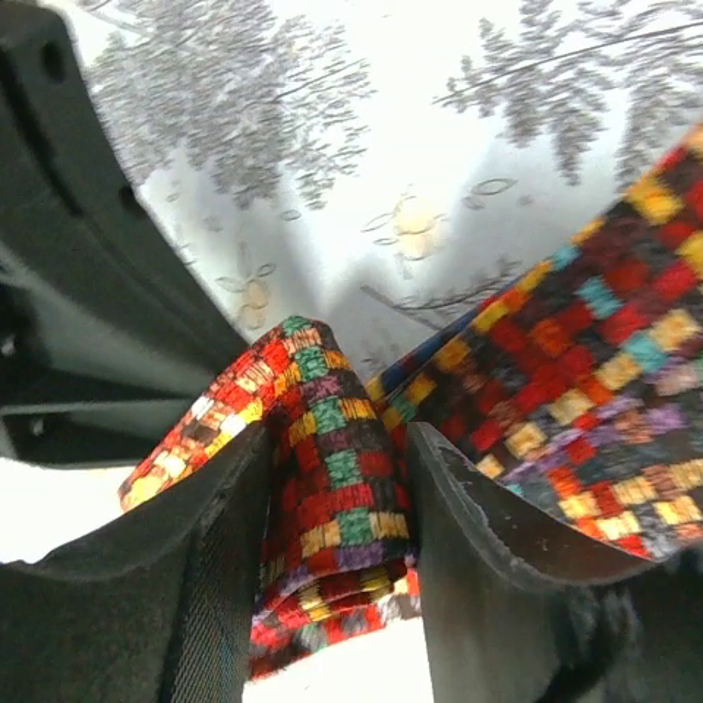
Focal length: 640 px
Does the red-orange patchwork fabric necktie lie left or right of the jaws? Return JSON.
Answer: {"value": "right"}
